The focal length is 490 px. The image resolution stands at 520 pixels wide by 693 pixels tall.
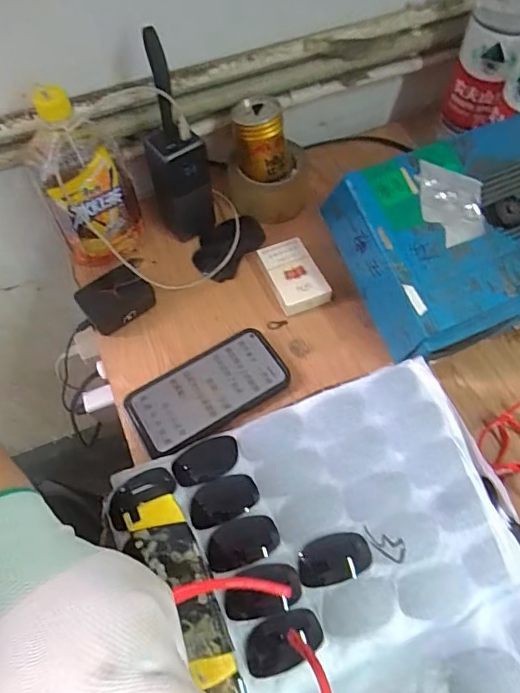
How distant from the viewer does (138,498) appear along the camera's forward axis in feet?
1.18

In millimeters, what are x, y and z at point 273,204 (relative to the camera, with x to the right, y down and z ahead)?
(18, -181, 619)

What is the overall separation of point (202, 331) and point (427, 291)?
24.6cm

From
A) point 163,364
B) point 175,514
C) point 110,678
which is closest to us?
point 110,678

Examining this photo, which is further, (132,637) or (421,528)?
(421,528)

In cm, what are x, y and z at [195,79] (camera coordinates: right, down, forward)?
(-7.3, -30.3, 55.1)

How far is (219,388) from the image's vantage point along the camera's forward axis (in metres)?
0.51

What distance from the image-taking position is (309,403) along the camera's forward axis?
41.8 centimetres

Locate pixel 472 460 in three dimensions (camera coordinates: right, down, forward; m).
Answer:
(0.172, 0.093, 0.395)

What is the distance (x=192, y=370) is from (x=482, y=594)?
323 millimetres

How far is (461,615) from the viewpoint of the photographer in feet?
1.16

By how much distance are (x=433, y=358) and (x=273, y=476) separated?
9.25 inches

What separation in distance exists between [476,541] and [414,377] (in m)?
0.14

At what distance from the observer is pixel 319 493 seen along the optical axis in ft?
1.27

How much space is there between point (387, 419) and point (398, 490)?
2.31 inches

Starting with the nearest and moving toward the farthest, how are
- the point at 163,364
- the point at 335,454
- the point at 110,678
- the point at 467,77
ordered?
the point at 110,678
the point at 335,454
the point at 163,364
the point at 467,77

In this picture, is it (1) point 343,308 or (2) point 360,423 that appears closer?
(2) point 360,423

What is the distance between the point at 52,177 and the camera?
554 mm

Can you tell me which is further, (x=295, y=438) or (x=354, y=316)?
(x=354, y=316)

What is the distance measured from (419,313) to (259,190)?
263 mm

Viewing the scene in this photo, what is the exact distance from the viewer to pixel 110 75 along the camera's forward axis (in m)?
0.58

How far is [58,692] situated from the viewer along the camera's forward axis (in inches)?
6.27

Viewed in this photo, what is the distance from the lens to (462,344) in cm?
51.6
